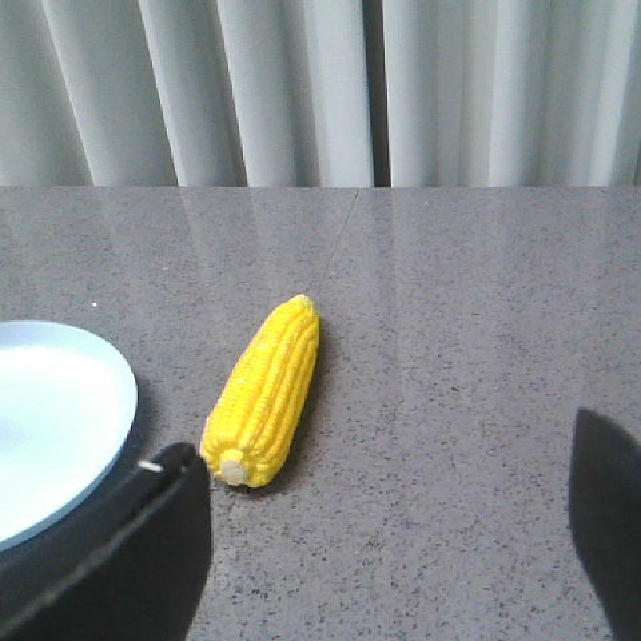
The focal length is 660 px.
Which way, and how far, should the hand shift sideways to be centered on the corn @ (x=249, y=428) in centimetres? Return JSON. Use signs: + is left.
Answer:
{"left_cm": 8}
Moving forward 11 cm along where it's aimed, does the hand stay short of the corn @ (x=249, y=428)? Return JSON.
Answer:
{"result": true}
